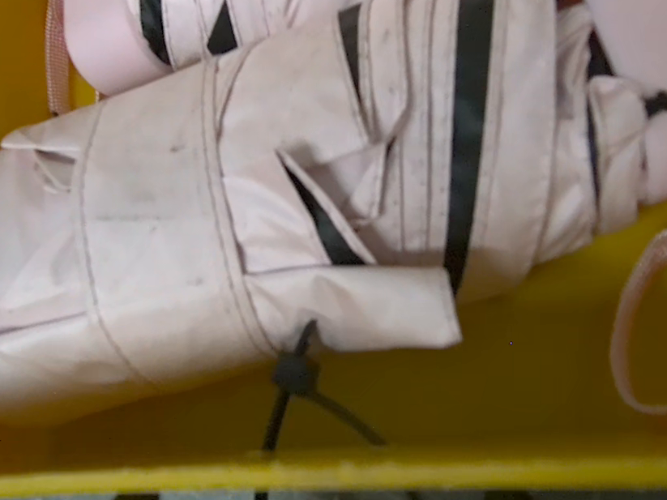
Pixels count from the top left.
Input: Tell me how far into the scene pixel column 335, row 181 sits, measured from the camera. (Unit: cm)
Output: About 9.7 cm
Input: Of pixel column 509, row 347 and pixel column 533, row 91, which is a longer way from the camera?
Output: Pixel column 509, row 347
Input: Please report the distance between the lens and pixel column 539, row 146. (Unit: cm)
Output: About 9.3 cm
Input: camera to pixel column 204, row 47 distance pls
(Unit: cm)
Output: About 12.7 cm
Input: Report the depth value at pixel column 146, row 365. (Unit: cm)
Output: About 10.7 cm
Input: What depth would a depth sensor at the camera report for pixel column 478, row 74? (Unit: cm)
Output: About 9.5 cm
